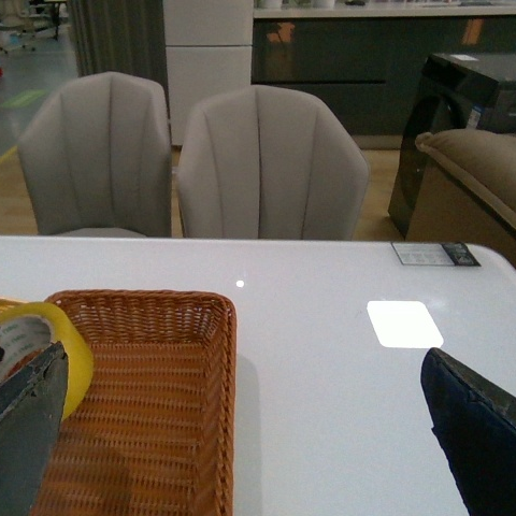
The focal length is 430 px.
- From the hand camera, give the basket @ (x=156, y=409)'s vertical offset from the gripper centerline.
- 30.5 cm down
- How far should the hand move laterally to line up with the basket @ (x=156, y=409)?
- 6.8 cm left
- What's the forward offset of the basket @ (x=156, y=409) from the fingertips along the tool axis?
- about 25.1 cm
